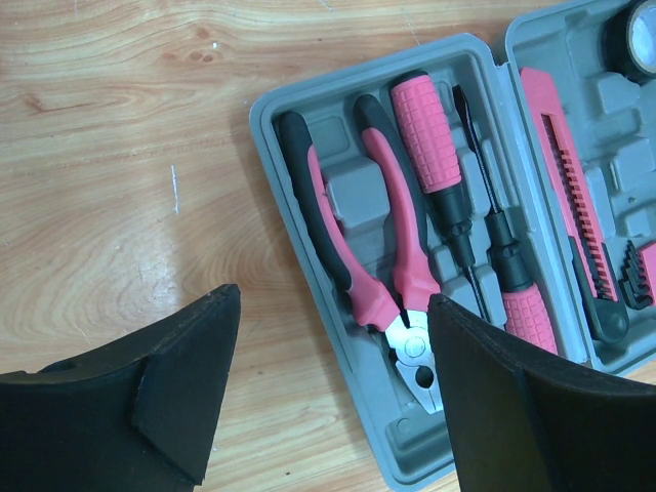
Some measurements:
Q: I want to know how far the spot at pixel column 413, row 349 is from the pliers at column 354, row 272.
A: Close to 51 mm.
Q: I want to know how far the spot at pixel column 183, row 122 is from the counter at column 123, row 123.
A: Close to 26 mm.
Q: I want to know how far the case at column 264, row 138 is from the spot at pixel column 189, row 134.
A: Close to 37 mm.
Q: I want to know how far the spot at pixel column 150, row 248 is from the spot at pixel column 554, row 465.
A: Close to 174 mm.
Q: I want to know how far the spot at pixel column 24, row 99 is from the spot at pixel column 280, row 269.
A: Close to 132 mm.
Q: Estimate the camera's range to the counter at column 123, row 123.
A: Roughly 178 mm.
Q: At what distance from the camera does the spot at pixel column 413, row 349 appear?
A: The camera is 202 mm from the spot at pixel column 413, row 349.
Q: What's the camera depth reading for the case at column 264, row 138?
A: The depth is 180 mm.
